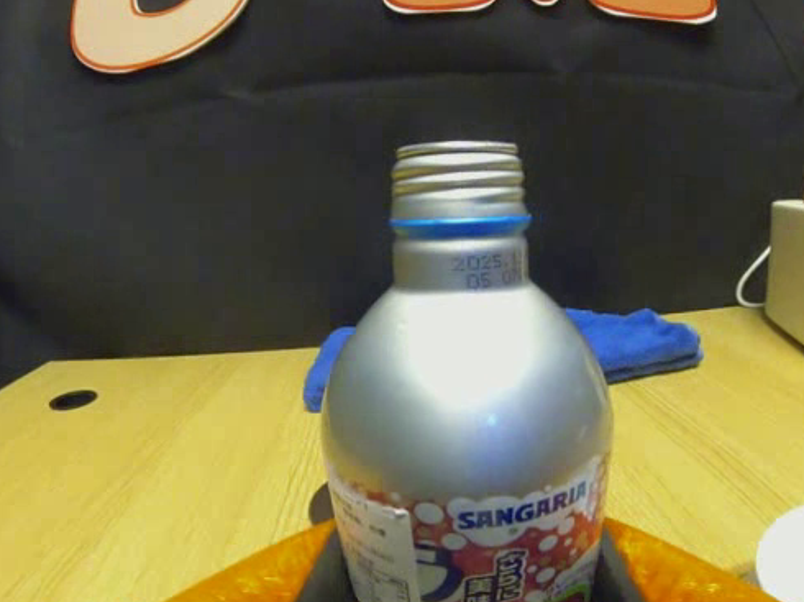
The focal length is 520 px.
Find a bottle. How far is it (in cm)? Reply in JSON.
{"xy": [465, 399], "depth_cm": 8.9}
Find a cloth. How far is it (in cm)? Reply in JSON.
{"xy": [647, 346], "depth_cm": 40.8}
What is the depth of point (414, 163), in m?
0.097
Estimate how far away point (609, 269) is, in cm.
54.5
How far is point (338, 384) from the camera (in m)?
0.102
